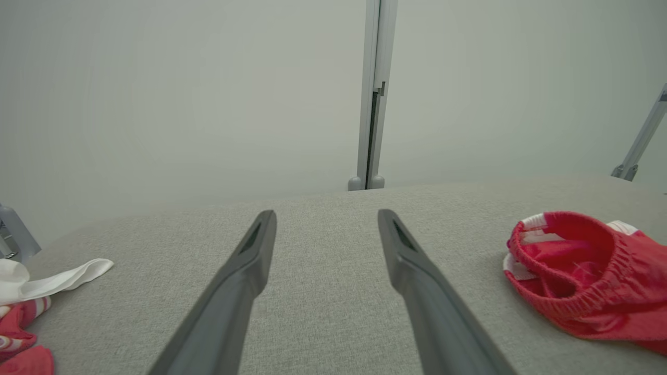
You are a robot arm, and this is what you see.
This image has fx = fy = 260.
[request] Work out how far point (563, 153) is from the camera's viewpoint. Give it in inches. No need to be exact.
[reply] About 34 inches from the camera.
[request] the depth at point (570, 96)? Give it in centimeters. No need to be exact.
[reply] Roughly 74 centimeters.
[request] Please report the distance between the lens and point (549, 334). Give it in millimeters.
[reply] I'd estimate 203 millimeters.
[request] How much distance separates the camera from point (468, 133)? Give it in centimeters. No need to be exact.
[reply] The camera is 76 centimeters from point (468, 133).
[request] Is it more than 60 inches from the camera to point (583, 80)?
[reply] nope
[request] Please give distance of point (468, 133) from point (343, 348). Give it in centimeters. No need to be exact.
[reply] Roughly 76 centimeters.
